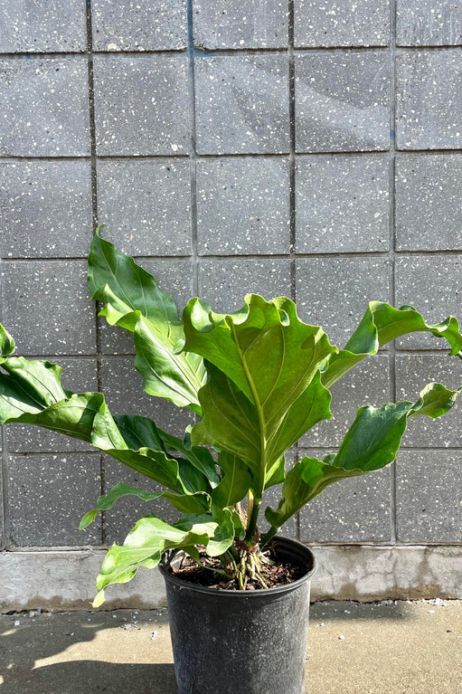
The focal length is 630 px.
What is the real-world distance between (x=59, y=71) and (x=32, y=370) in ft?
3.54

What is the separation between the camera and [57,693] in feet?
5.85

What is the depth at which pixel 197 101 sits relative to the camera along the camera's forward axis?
213 cm

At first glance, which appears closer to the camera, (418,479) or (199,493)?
(199,493)

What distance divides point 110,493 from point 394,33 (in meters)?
1.75

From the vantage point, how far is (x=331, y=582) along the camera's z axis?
2267 millimetres

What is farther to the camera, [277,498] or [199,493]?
[277,498]

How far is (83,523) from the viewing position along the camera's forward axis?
1610 mm

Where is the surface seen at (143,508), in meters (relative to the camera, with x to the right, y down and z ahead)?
(-0.31, 0.57, 2.20)

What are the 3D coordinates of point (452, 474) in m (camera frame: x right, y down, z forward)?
(0.79, 0.45, 2.24)

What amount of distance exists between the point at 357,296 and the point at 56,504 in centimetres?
129

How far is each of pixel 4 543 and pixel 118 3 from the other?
1898 millimetres

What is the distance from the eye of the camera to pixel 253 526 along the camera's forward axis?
1736 millimetres

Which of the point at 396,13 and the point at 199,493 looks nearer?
the point at 199,493

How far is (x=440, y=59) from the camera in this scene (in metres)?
2.14

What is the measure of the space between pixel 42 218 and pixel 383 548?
167 cm

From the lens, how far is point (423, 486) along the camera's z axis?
88.1 inches

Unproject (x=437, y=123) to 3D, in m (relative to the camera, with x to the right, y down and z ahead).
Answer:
(0.70, -0.76, 2.16)

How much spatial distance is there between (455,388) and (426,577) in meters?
0.69

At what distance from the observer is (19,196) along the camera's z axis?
2.15 meters

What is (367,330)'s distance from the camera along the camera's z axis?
165cm
